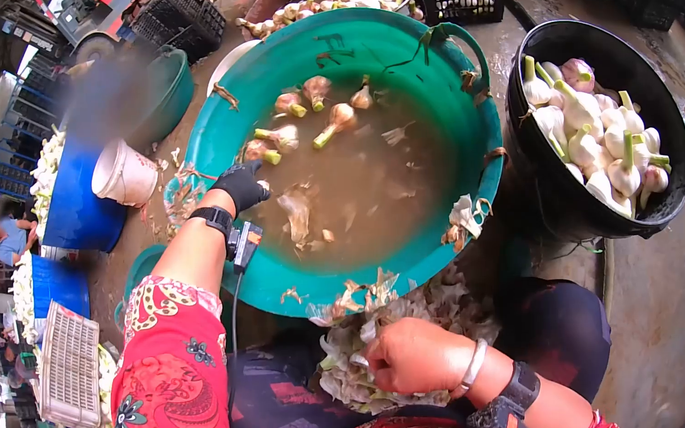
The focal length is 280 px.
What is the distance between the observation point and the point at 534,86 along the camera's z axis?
13.23 inches

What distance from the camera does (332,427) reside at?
345 millimetres

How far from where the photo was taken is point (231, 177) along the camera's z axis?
400mm

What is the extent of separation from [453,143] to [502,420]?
38.9cm

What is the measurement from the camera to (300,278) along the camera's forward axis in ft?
1.48

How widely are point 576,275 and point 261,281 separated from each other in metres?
0.74

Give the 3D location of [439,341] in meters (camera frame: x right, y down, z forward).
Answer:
(0.085, 0.111, 0.217)

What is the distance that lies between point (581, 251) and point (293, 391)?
737mm

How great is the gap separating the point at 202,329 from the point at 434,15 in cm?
104.9

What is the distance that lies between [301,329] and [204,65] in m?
1.32

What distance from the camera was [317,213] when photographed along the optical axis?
486 millimetres

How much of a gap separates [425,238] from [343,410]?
32.2cm

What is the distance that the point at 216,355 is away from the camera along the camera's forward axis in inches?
8.09

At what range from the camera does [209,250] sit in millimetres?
288

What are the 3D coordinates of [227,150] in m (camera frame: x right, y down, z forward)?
(-0.247, -0.137, 0.558)

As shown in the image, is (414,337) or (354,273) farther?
(354,273)

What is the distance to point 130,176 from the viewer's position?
90.6 cm

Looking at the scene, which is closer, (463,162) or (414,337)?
(414,337)

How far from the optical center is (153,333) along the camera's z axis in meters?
0.16

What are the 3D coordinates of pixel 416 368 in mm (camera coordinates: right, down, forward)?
(62, 131, 205)

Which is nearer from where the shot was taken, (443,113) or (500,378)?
(500,378)
